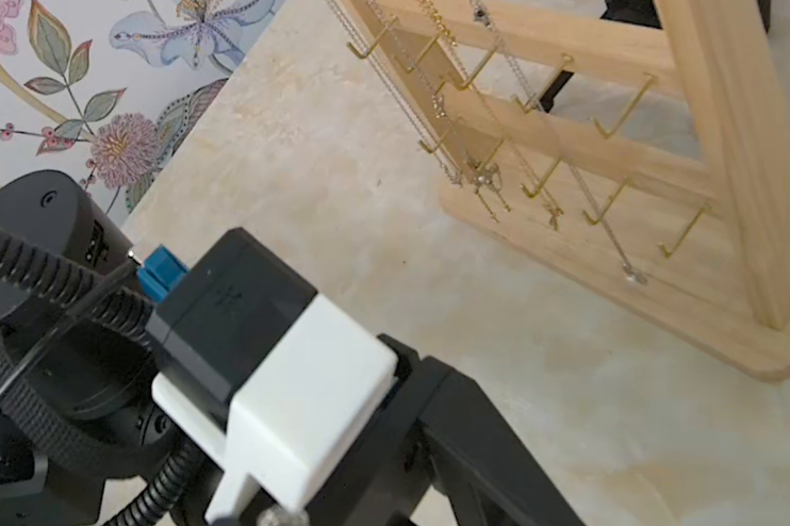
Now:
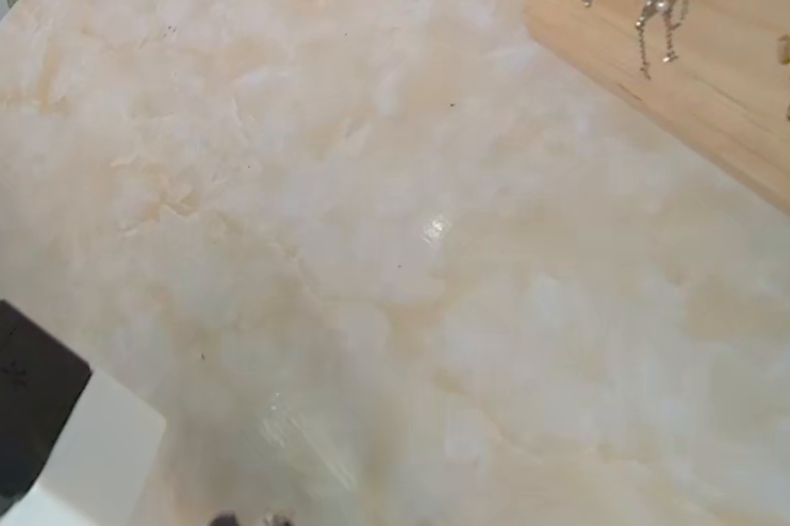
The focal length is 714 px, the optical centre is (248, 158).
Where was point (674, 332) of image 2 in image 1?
[540, 371]
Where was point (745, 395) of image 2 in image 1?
[580, 399]
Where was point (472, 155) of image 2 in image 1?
[418, 290]
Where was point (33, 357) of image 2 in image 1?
moved
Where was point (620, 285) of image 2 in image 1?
[508, 351]
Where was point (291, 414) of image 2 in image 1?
hidden
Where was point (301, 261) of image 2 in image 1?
hidden
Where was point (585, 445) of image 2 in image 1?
hidden
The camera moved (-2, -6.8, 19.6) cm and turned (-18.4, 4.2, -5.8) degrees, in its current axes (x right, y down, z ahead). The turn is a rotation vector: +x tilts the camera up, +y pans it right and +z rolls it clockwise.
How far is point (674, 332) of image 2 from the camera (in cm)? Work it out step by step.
Same point in image 1: (540, 371)
Lens distortion: small, but non-square pixels can throw off triangulation
Depth by eye ≈ 26.5 cm
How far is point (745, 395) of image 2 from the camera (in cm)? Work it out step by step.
Same point in image 1: (580, 399)
Lens distortion: small, but non-square pixels can throw off triangulation
Depth by eye ≈ 24.7 cm
